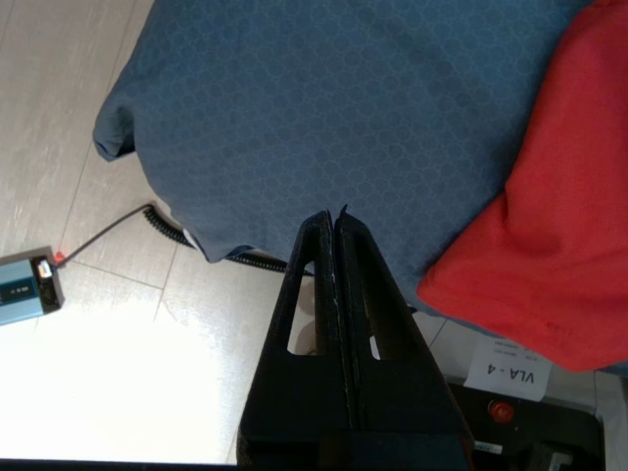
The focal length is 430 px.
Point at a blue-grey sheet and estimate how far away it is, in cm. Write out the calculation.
Pixel: (301, 106)
Edges: (126, 65), (514, 158)
Span in pixels = sqrt((514 - 126)**2 + (158 - 65)**2) = 399 px
True span ~ 20.0 cm
Depth = focal length * true span / span in pixels = 430 * 20.0 / 399 = 21.6 cm
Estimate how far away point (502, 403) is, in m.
0.55
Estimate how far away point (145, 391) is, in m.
0.79
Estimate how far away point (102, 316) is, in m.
0.78
